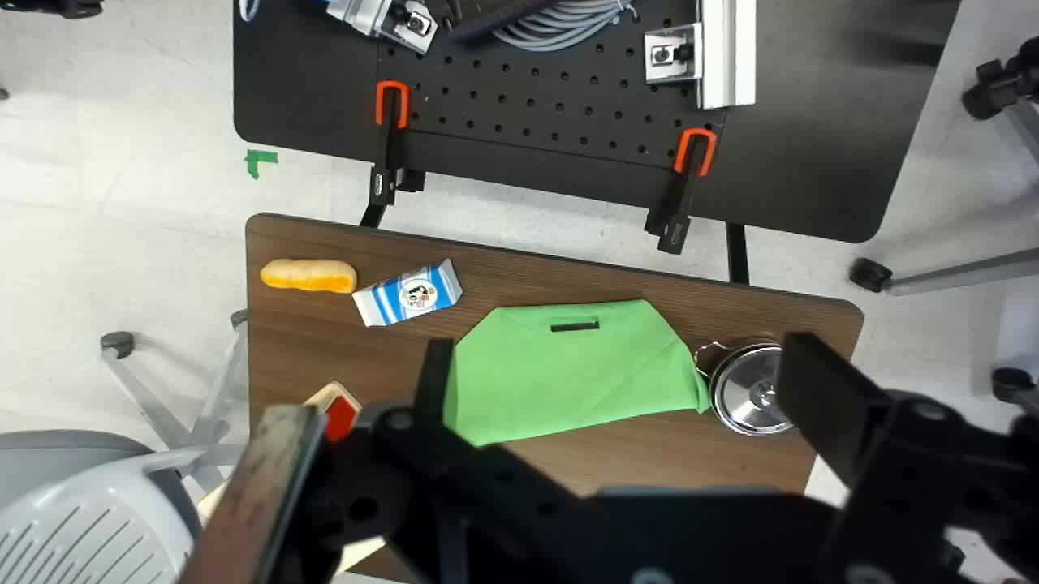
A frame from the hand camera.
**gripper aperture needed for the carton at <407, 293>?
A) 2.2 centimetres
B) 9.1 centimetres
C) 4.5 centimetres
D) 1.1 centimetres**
C

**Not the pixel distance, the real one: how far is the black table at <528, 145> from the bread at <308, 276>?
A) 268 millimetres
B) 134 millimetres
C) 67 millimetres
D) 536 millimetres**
A

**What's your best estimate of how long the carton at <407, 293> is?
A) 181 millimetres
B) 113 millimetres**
B

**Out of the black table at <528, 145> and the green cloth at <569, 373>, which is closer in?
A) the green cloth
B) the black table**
B

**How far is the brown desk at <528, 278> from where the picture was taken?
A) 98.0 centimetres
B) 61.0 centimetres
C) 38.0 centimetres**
B

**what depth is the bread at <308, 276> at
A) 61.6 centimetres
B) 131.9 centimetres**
A

